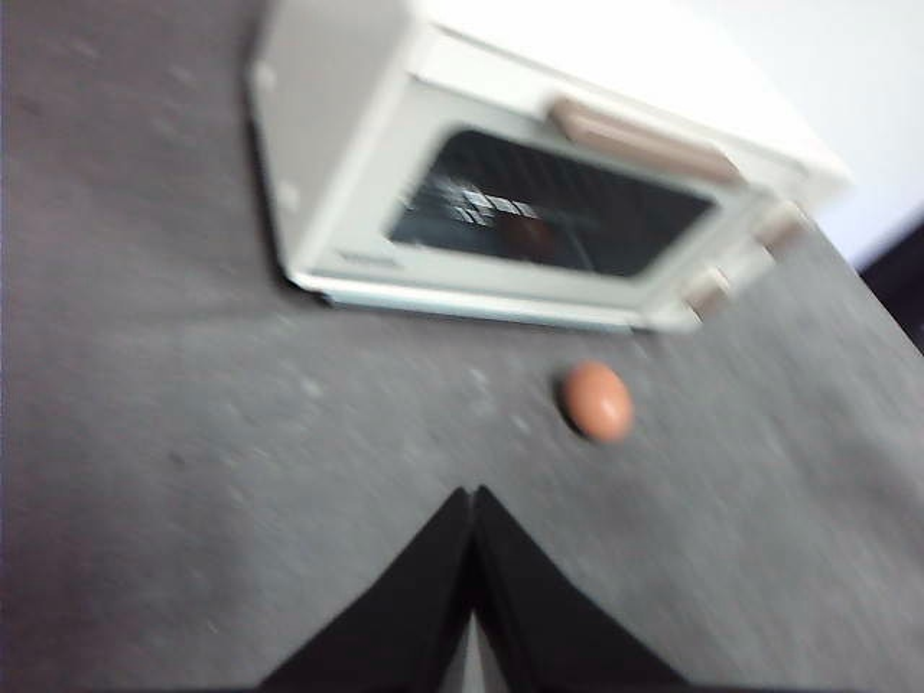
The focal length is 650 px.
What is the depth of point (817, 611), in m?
0.49
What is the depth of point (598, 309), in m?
0.52
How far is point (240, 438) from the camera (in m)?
0.34
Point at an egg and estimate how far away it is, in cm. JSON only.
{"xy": [598, 402], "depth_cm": 46.7}
